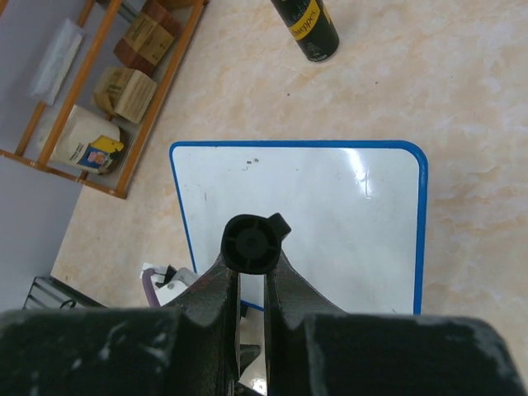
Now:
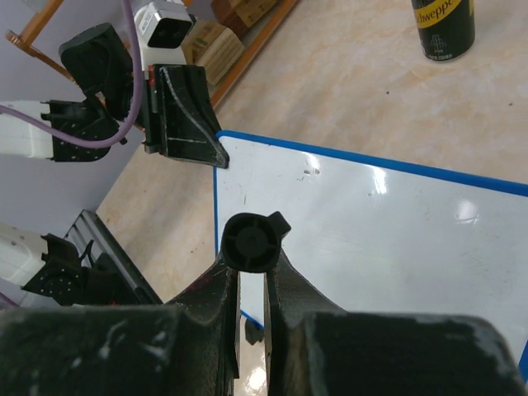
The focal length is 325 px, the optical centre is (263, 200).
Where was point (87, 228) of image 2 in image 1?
[46, 293]
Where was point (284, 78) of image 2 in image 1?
[200, 103]
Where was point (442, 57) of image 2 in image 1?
[320, 58]
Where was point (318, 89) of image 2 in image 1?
[232, 105]
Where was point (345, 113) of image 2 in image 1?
[260, 119]
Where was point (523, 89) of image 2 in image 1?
[381, 70]
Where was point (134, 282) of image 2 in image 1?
hidden
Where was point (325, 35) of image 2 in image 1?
[225, 58]
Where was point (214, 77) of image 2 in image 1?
[135, 116]
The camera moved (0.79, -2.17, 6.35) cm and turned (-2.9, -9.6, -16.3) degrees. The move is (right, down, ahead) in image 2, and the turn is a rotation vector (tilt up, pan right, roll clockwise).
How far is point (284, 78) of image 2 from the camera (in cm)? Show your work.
In image 1: (200, 103)
Lens distortion: small
Without the rotation = (200, 103) rotated by (2.9, 9.6, 16.3) degrees = (286, 80)
Parallax in x = 286 - 284 = 2 px, too small to triangulate
Depth ~ 56.4 cm
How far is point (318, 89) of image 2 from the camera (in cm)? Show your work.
In image 1: (232, 105)
Lens distortion: small
Without the rotation = (232, 105) rotated by (2.9, 9.6, 16.3) degrees = (317, 89)
Parallax in x = 317 - 318 = -1 px, too small to triangulate
Depth ~ 50.4 cm
